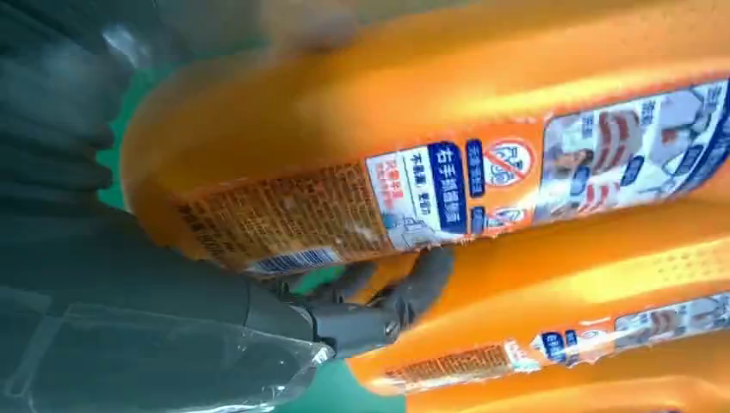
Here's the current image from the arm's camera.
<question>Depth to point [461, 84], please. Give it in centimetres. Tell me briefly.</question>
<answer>Relative to the camera, point [461, 84] sits at a depth of 9.2 centimetres.</answer>
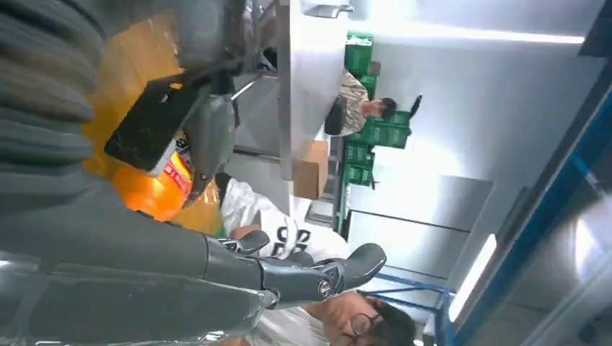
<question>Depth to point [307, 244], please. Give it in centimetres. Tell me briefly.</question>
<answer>Relative to the camera, point [307, 244] sits at a depth of 93.8 centimetres.</answer>
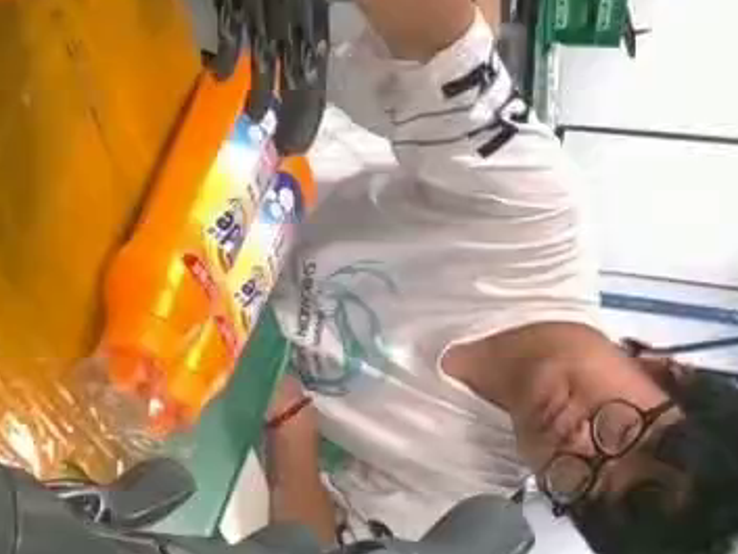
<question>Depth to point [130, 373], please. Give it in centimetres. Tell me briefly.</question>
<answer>Relative to the camera, point [130, 373] sits at a depth of 58.4 centimetres.</answer>
